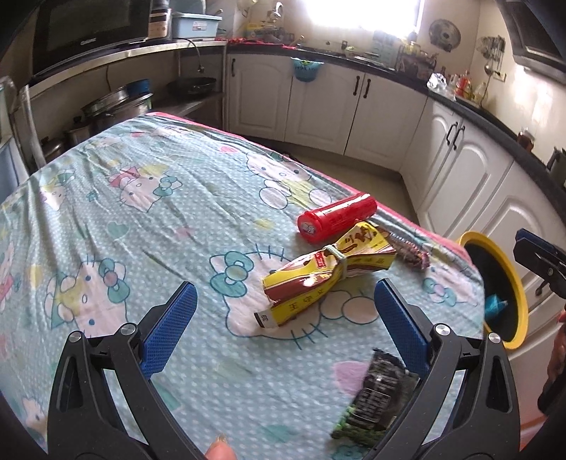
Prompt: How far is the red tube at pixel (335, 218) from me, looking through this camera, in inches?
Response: roughly 8.1 in

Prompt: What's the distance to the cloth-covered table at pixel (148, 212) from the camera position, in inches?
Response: roughly 8.1 in

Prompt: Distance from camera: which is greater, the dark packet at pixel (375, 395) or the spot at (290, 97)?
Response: the spot at (290, 97)

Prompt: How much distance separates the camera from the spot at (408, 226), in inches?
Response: roughly 9.7 in

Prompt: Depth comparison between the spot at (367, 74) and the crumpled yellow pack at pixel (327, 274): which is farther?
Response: the spot at (367, 74)

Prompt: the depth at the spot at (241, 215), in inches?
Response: roughly 8.7 in

